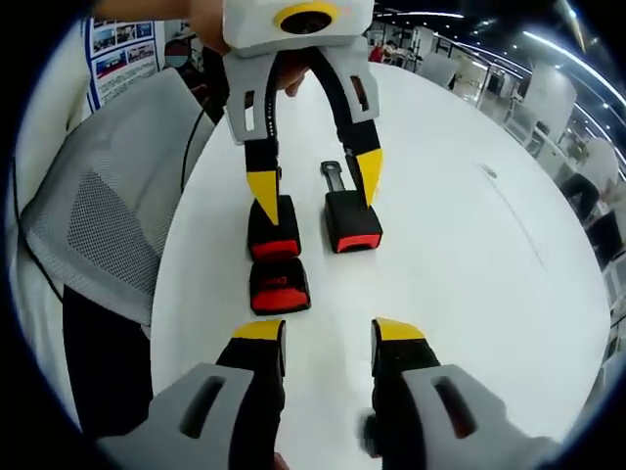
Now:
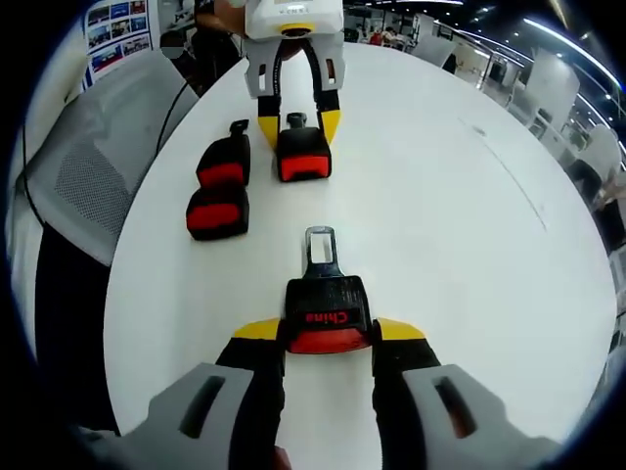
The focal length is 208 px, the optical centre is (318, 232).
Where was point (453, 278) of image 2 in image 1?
[469, 332]
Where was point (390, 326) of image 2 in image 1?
on the gripper
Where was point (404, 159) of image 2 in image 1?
[431, 217]
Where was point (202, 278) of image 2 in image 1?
hidden
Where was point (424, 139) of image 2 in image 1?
[446, 190]
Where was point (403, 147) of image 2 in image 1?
[429, 202]
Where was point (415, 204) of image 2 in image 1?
[442, 267]
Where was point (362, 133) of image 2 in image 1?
[392, 187]
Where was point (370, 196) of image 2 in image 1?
[406, 263]
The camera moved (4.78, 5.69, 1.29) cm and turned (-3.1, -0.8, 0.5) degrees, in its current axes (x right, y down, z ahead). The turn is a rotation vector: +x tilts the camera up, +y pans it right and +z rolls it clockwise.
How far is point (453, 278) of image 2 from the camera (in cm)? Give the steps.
Same point in image 1: (469, 332)
Lens distortion: too large to triangulate
Depth: about 14.8 cm
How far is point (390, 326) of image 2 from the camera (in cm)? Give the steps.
Same point in image 1: it moves with the camera, so can't triangulate
Depth: about 9.6 cm
